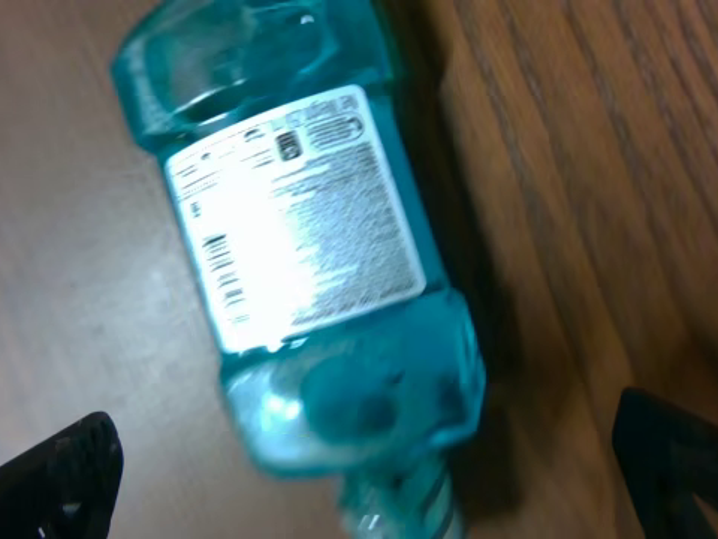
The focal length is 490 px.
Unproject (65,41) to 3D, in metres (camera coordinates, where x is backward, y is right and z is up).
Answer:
(-0.174, -0.107, 0.083)

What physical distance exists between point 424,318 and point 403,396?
2.0cm

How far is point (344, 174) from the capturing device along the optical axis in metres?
0.122

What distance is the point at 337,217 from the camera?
0.122 meters

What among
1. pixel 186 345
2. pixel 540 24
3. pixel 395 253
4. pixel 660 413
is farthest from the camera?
pixel 186 345

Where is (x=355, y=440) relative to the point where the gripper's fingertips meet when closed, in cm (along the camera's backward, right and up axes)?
(-2.6, 0.0, -0.8)

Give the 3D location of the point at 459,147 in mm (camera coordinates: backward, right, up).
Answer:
(-149, 31, 37)

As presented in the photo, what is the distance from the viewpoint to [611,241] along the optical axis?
0.465ft

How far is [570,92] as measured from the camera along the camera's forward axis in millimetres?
142

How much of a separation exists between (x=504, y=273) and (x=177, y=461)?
0.132 meters

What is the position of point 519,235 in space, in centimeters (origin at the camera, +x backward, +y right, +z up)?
(-14.7, 4.8, 1.0)

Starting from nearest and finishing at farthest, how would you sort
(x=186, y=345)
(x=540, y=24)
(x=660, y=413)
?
(x=660, y=413), (x=540, y=24), (x=186, y=345)

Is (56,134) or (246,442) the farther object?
(56,134)

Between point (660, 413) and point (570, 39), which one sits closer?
point (660, 413)

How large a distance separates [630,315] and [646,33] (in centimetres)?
8.0

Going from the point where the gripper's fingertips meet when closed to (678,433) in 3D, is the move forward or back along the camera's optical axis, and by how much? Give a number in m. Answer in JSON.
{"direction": "back", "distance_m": 0.019}

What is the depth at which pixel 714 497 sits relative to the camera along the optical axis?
0.069 m

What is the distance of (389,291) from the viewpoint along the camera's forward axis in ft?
0.397

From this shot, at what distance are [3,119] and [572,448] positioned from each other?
231 mm

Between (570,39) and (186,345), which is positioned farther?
(186,345)

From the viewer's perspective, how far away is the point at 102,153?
0.173 m

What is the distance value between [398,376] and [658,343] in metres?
0.080

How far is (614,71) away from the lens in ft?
0.457

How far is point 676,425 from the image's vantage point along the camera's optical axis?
0.079 m

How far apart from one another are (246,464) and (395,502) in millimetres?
64

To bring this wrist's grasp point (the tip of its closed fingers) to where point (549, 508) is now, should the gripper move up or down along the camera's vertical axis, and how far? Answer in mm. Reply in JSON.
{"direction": "down", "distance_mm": 39}

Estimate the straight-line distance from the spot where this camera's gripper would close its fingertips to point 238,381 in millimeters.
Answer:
45
